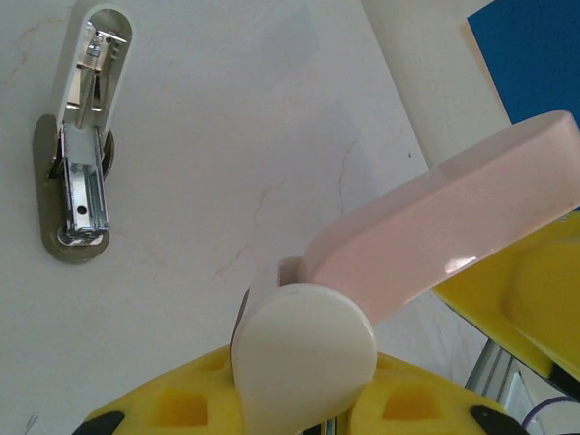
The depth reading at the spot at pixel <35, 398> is six inches.
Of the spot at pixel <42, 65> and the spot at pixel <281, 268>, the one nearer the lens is the spot at pixel <281, 268>.
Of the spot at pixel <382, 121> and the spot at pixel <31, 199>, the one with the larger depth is the spot at pixel <382, 121>.
